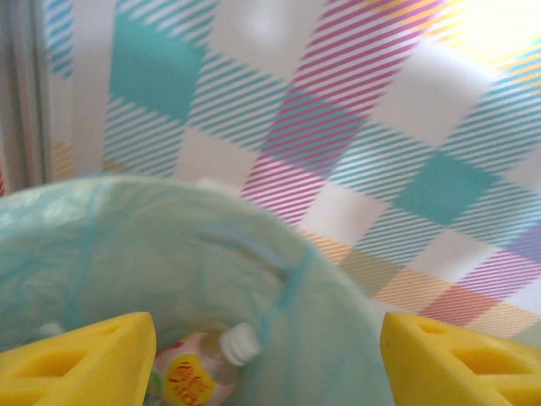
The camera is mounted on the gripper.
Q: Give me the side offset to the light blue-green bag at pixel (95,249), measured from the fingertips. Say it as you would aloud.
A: twelve centimetres left
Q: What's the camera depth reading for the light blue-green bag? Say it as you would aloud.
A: twenty-three centimetres
